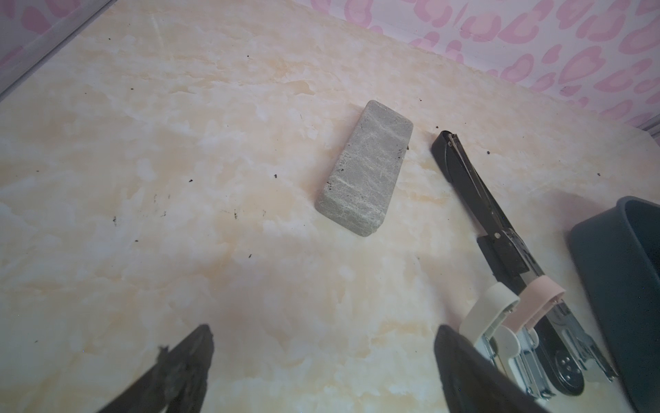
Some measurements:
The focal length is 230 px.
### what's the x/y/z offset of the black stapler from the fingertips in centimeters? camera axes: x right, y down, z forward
19.3, -5.7, 18.0

